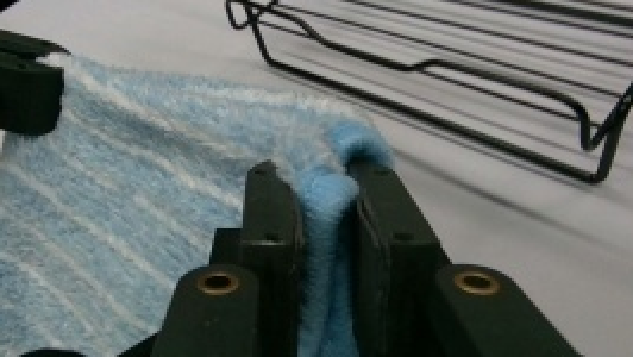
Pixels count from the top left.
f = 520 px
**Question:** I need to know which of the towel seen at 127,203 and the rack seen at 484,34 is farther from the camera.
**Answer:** rack

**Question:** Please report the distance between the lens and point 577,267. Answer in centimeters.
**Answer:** 19.8

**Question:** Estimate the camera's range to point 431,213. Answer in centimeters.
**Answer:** 22.7

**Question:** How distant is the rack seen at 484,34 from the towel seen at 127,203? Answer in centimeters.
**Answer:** 22.7

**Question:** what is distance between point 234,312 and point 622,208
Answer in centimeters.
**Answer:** 19.6

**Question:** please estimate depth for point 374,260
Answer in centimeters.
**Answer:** 7.8

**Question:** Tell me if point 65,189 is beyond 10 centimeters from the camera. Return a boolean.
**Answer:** True

